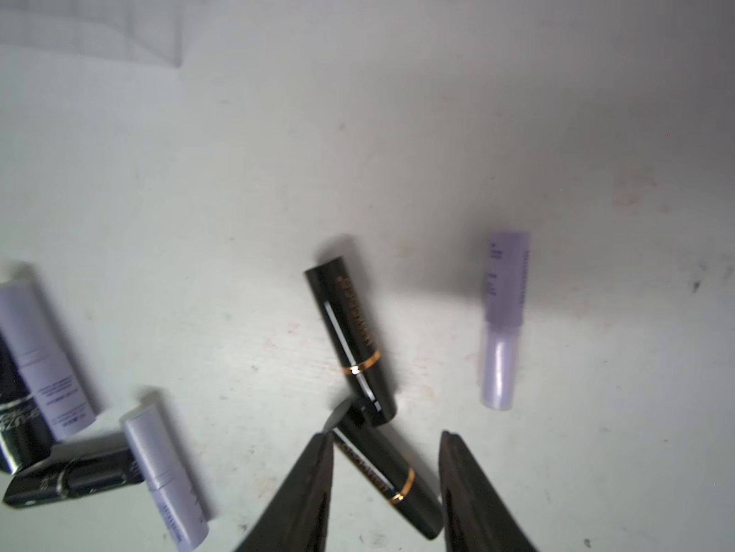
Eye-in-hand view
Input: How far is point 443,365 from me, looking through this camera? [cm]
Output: About 16.1 centimetres.
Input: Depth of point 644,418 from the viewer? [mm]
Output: About 157 millimetres.
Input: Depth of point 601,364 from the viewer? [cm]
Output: About 15.4 centimetres.
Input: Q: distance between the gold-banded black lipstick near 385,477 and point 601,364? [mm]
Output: About 123 millimetres.
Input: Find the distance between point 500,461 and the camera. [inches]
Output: About 6.6 inches.
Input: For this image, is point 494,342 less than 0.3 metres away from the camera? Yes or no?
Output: Yes.
